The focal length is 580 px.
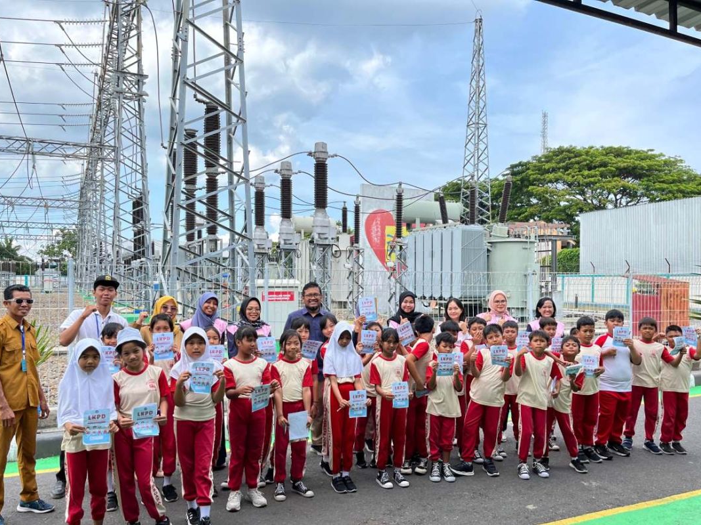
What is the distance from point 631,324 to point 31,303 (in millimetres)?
10217

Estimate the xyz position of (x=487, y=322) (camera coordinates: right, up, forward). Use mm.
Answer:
(1496, -658, 6291)

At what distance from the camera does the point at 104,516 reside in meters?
3.94

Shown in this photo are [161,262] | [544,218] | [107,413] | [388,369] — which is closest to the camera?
[107,413]

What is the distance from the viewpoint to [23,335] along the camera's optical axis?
4.34m

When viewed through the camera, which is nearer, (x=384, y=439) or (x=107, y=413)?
(x=107, y=413)

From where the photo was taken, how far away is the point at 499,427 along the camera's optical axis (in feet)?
18.3

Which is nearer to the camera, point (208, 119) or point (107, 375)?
point (107, 375)

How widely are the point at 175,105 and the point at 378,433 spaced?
18.3ft

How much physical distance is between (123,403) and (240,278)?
212 inches

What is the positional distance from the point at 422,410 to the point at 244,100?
17.8 ft

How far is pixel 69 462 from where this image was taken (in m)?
3.74

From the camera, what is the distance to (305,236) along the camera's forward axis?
2675cm

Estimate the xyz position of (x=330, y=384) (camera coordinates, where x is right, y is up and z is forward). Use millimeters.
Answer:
(-172, -1040, 4888)

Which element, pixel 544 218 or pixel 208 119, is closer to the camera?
pixel 208 119

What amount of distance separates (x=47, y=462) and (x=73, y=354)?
2559 millimetres

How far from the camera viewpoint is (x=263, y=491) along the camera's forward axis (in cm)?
478

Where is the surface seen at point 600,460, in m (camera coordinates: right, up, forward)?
(2.41, -1.91, 5.54)

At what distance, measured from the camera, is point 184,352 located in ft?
14.2

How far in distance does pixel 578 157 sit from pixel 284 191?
30565mm

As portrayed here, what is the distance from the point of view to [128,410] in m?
4.02

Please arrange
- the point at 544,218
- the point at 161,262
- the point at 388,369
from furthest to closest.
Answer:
the point at 544,218
the point at 161,262
the point at 388,369

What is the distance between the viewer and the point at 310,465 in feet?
18.1
